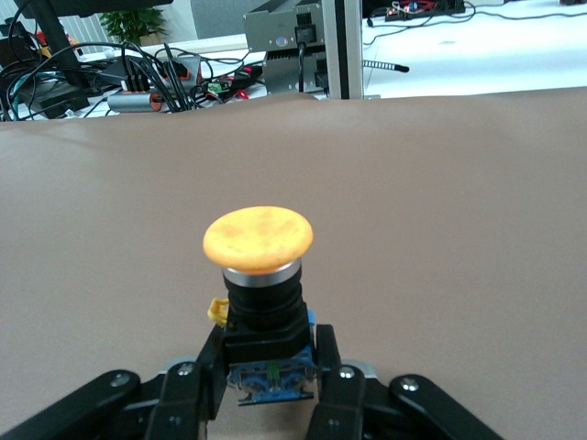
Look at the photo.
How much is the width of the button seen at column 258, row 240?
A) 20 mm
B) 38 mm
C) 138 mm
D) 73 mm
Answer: B)
